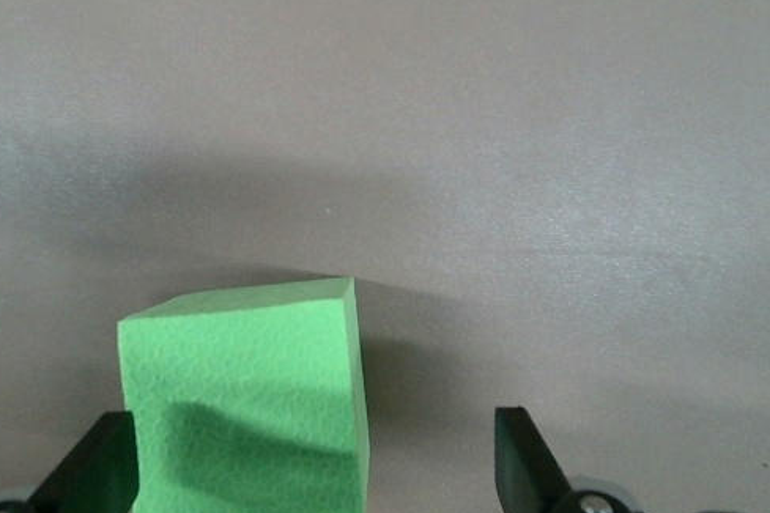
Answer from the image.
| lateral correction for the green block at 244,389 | left: 0.019m |
